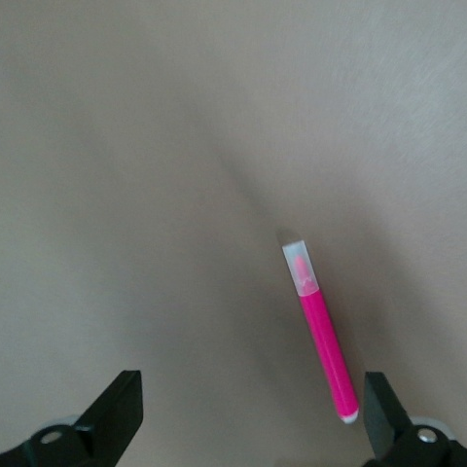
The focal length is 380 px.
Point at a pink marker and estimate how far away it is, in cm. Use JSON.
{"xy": [310, 297], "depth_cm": 26.0}
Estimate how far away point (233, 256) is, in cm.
27.6
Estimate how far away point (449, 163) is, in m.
0.23
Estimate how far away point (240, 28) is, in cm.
24.2
